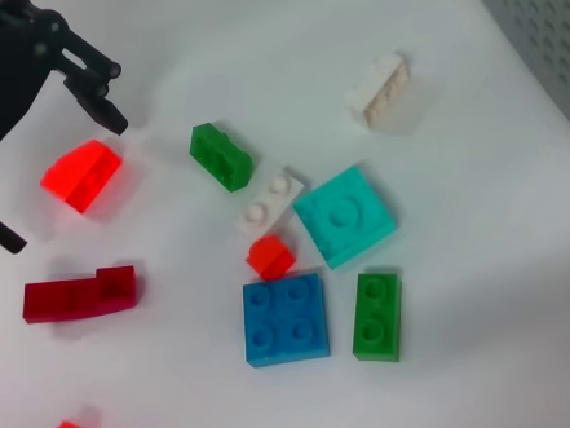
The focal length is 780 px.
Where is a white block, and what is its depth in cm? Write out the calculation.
Pixel: (372, 97)
Edge pixels: (355, 118), (403, 57)
Size in pixels = √((403 − 355)² + (118 − 57)²) = 78 px
Real size ≈ 3.4 cm
Distance = focal length × real size / size in pixels = 780 × 3.4 / 78 = 34.0 cm
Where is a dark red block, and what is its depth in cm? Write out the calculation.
Pixel: (71, 299)
Edge pixels: (23, 308), (134, 285)
Size in pixels = √((134 − 23)² + (308 − 285)²) = 113 px
Real size ≈ 4.8 cm
Distance = focal length × real size / size in pixels = 780 × 4.8 / 113 = 33.1 cm
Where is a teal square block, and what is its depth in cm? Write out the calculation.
Pixel: (344, 215)
Edge pixels: (324, 183), (365, 249)
Size in pixels = √((365 − 324)² + (249 − 183)²) = 78 px
Real size ≈ 3.3 cm
Distance = focal length × real size / size in pixels = 780 × 3.3 / 78 = 33.0 cm
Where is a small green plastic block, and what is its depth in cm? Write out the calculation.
Pixel: (226, 162)
Edge pixels: (193, 129), (248, 182)
Size in pixels = √((248 − 193)² + (182 − 129)²) = 76 px
Real size ≈ 3.5 cm
Distance = focal length × real size / size in pixels = 780 × 3.5 / 76 = 35.9 cm
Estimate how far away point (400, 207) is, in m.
0.32
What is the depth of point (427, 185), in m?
0.32
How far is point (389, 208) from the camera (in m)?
0.32
